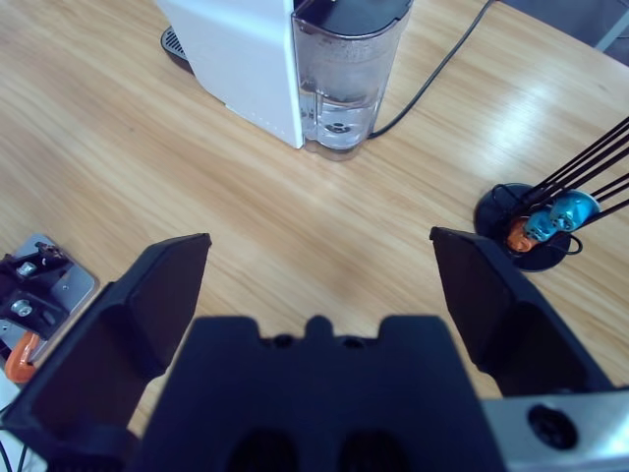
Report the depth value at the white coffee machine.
The estimated depth of the white coffee machine from the camera is 0.262 m.
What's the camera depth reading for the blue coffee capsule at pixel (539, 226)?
The blue coffee capsule at pixel (539, 226) is at a depth of 0.278 m.
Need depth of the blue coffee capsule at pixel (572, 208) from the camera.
From the lens, the blue coffee capsule at pixel (572, 208) is about 0.246 m away.
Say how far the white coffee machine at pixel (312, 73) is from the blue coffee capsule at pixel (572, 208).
The straight-line distance between the white coffee machine at pixel (312, 73) and the blue coffee capsule at pixel (572, 208) is 0.255 m.
